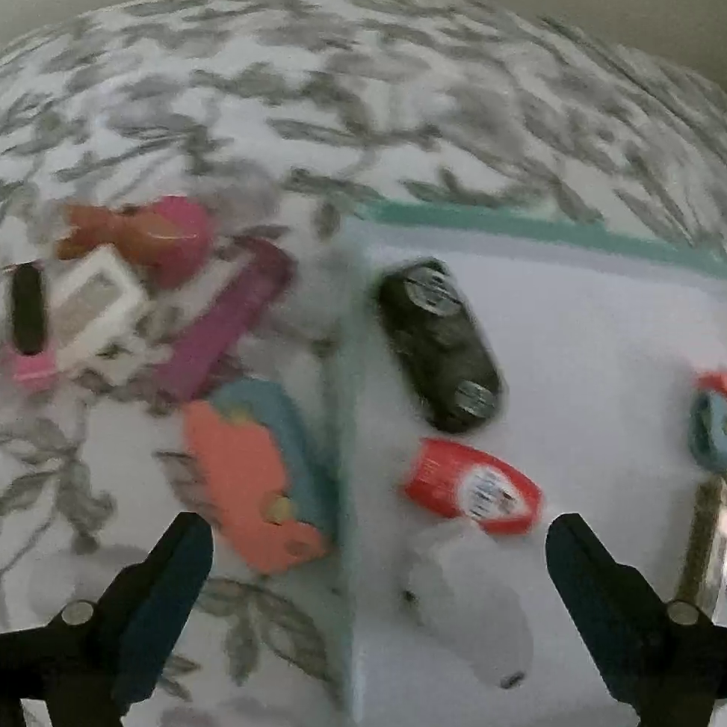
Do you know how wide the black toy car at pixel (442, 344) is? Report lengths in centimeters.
Close to 3.4 cm.
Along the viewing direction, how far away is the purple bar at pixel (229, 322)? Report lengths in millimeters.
181 mm from the camera.
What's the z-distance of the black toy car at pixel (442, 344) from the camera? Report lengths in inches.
Estimated at 6.4 in.
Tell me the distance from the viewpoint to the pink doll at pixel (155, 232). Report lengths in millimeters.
Somewhere near 159 mm.
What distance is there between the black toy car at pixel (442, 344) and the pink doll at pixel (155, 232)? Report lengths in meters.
0.121 m
